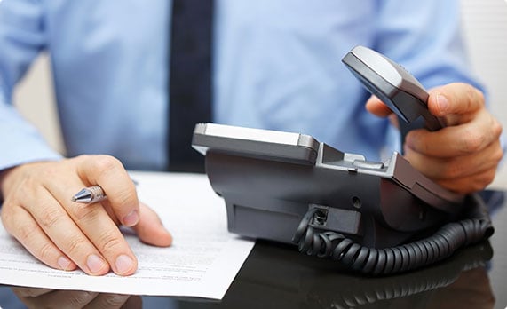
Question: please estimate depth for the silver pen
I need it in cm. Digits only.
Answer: 69.8

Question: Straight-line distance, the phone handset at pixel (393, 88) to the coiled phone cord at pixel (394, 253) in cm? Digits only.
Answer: 12.8

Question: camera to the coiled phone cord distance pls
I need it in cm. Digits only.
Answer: 70.1

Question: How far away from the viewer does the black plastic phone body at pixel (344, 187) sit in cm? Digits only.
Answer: 68.8

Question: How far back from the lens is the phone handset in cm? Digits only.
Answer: 67.6

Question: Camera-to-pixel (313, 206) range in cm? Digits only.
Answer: 71.4

